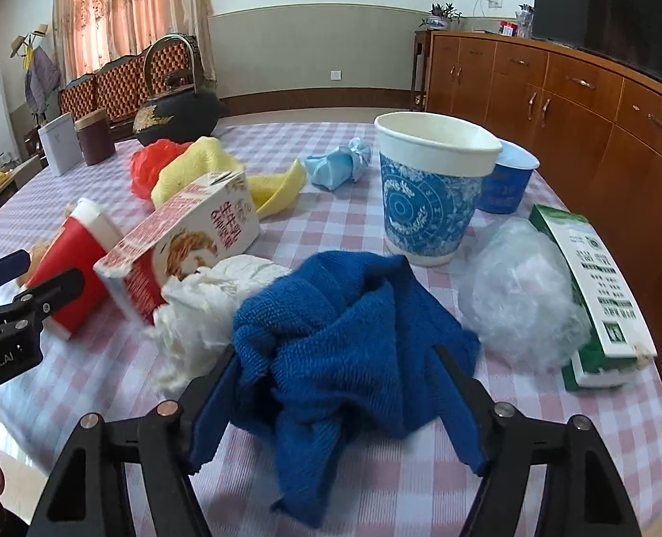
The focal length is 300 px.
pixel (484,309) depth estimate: 0.13 m
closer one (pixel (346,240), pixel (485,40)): pixel (346,240)
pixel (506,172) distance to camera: 0.20 m
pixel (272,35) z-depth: 1.82 m
